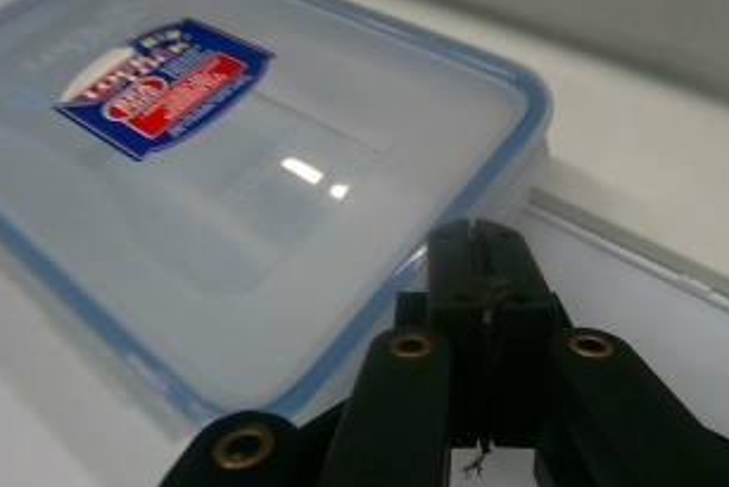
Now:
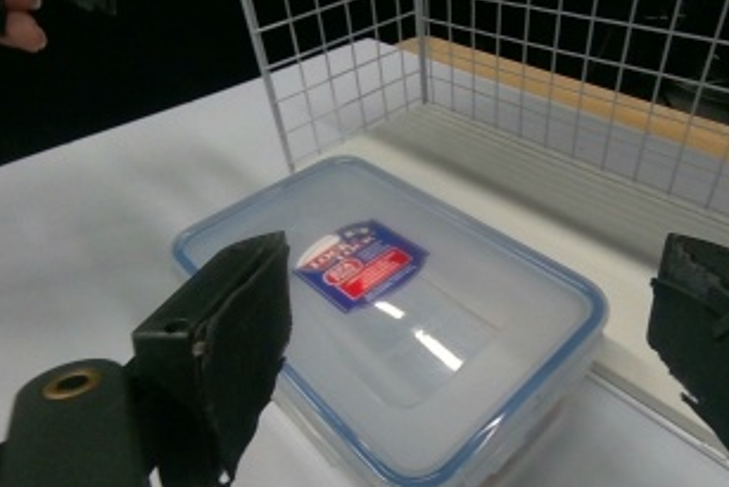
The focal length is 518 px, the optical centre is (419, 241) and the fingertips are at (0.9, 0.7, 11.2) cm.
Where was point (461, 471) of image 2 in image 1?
[332, 382]
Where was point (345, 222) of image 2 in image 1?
[144, 26]
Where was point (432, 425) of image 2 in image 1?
[281, 317]
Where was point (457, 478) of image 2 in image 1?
[325, 395]
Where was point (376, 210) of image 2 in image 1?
[192, 4]
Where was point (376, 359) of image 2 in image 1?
[187, 227]
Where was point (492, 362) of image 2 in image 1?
[375, 204]
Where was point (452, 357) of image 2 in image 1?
[310, 205]
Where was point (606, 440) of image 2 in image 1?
[562, 286]
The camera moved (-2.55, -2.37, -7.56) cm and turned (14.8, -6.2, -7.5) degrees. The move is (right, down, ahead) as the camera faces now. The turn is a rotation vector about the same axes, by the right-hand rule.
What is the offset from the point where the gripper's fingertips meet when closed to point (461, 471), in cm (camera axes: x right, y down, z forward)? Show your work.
Match in image 1: (332, 382)
Lens distortion: small
With the camera's turn undone = (332, 382) rotated by (-14.8, 6.2, 7.5) degrees = (354, 526)
Shift in x = 354 − 461 = -107 px
Pixels from centre = 354 − 419 = -65 px
Depth = (focal length × move right − pixels from centre × move ahead) / shift = (518 × (-2.55) − (-65) × (-7.56)) / (-107) = (-1320.9 − 491.4) / (-107) = -1812.3 / (-107) = 16.9 cm
Right of the camera = (x − centre x) × depth / focal length = (461 − 419) × 16.9 / 518 = 1.4 cm
Down from the camera = (y − centre y) × depth / focal length = (471 − 241) × 16.9 / 518 = 7.5 cm
Offset = (right, down, depth) − fingertips = (1.4, 7.5, 16.9) − (0.9, 0.7, 11.2) = (0.5, 6.8, 5.7) cm
Between the fingers? no
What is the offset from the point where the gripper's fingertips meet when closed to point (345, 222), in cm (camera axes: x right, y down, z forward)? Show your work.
Match in image 1: (144, 26)
Lens distortion: small
With the camera's turn undone = (144, 26) rotated by (-14.8, 6.2, 7.5) degrees = (247, 150)
Shift in x = 247 − 345 = -98 px
Pixels from centre = 247 − 419 = -172 px
Depth = (focal length × move right − pixels from centre × move ahead) / shift = (518 × (-2.55) − (-172) × (-7.56)) / (-98) = (-1320.9 − 1300.32) / (-98) = -2621.22 / (-98) = 26.7 cm
Right of the camera = (x − centre x) × depth / focal length = (345 − 419) × 26.7 / 518 = -3.8 cm
Down from the camera = (y − centre y) × depth / focal length = (222 − 241) × 26.7 / 518 = -1.0 cm
Offset = (right, down, depth) − fingertips = (-3.8, -1.0, 26.7) − (0.9, 0.7, 11.2) = (-4.7, -1.7, 15.5) cm
Between the fingers? no
